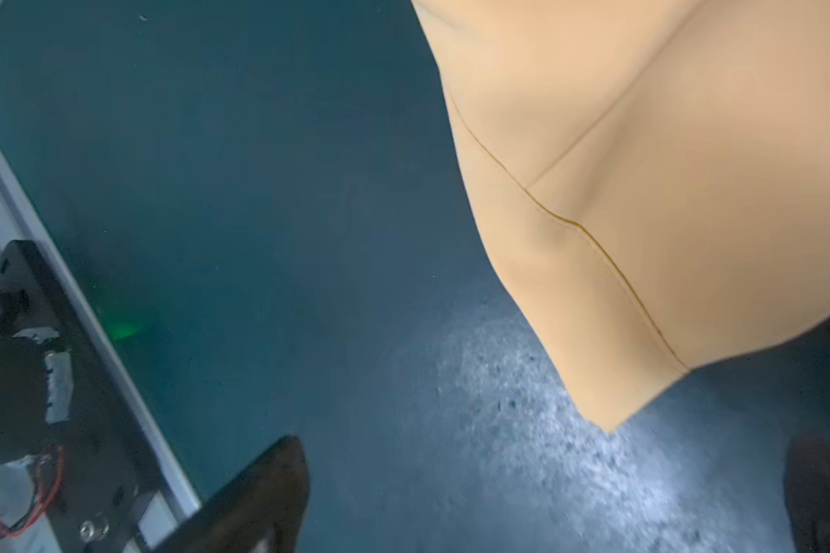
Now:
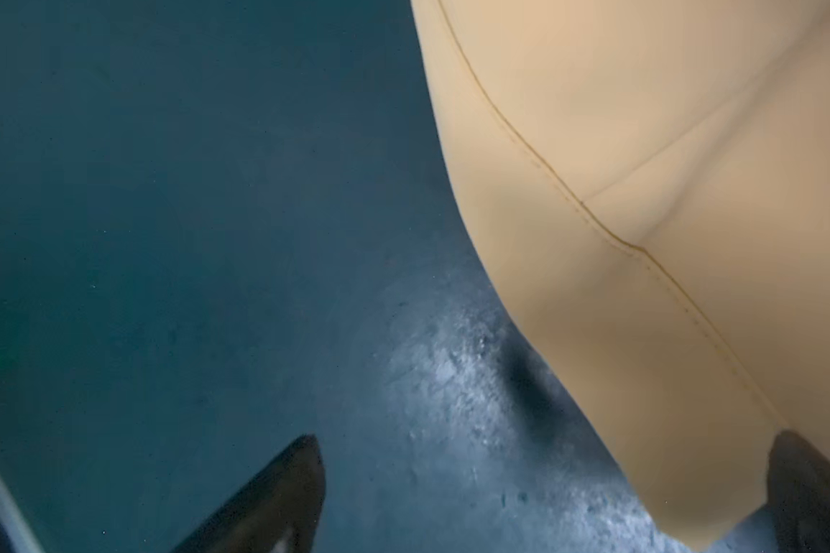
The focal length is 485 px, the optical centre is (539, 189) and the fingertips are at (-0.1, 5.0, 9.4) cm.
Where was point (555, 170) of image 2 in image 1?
[505, 167]
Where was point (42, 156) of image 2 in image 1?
[184, 183]
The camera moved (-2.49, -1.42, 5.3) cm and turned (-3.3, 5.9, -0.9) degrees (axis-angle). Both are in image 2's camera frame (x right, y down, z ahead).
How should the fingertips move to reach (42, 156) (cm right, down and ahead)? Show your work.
Same point in image 1: (184, 183)
Lens distortion: small
With the camera's turn undone = (184, 183) rotated by (3.3, -5.9, 0.9) degrees = (100, 147)
Shift in x = 100 − 42 = 58 px
Pixels from centre = 100 − 539 = -439 px
Depth = (focal length × move right − pixels from centre × move ahead) / shift = (485 × (-2.49) − (-439) × 5.3) / 58 = (-1207.65 − (-2326.7)) / 58 = 1119.05 / 58 = 19.3 cm
Right of the camera ≈ -19.9 cm
Down from the camera ≈ -1.2 cm
From the fingertips = (right, down, depth) − fingertips = (-19.9, -1.2, 19.3) − (-0.1, 5.0, 9.4) = (-19.8, -6.2, 9.9) cm
Would closing now pinch that exact spot? no
